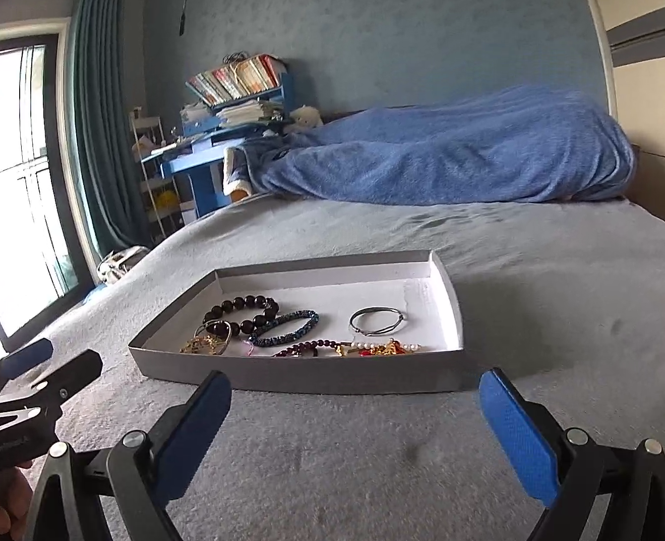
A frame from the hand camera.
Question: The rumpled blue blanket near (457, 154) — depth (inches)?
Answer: ~32.4 inches.

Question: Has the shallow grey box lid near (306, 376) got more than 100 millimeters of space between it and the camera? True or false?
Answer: True.

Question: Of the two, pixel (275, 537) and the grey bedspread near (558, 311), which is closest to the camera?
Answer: Pixel (275, 537).

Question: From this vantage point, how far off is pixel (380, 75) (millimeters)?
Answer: ~1457 millimeters.

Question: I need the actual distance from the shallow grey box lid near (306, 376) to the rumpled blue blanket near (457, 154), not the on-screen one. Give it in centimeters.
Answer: ~83.9 centimeters.

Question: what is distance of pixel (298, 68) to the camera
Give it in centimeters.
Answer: ~155.1 centimeters.

